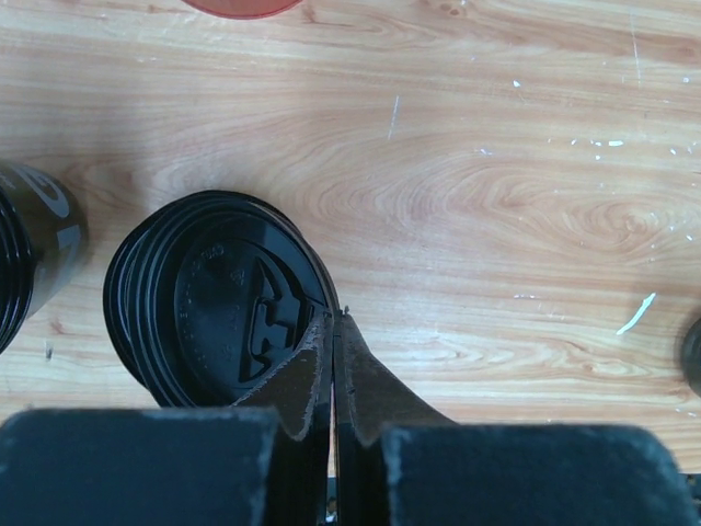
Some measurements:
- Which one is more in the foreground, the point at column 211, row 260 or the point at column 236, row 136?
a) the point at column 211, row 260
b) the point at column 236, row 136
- a
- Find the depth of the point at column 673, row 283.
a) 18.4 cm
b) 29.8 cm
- b
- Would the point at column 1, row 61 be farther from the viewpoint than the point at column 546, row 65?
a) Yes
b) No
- b
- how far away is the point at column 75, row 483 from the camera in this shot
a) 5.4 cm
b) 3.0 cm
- b
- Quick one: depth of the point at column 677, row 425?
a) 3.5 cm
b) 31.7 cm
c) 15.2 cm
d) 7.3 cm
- b
